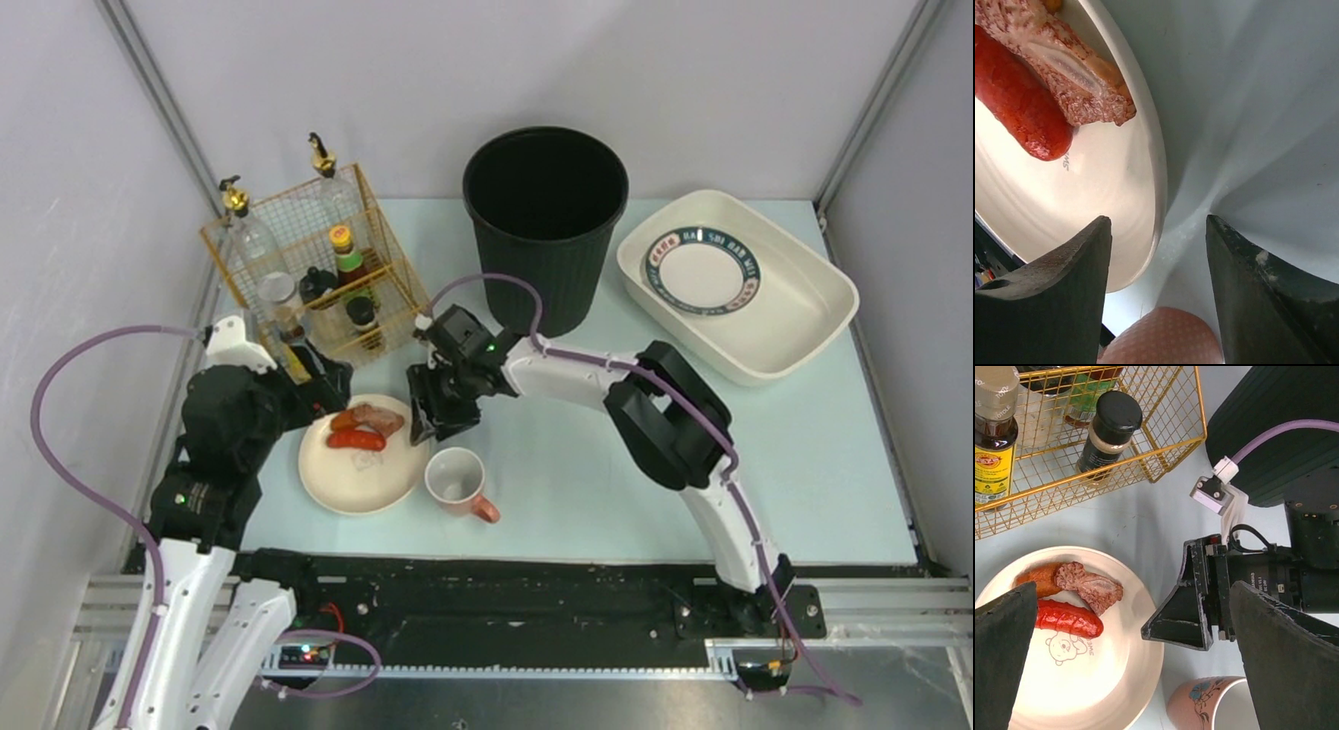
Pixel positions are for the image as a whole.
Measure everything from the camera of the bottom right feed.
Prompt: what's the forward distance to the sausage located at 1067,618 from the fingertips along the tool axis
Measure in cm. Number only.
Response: 7.4

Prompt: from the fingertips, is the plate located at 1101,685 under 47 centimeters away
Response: Yes.

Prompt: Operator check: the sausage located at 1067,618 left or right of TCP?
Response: left

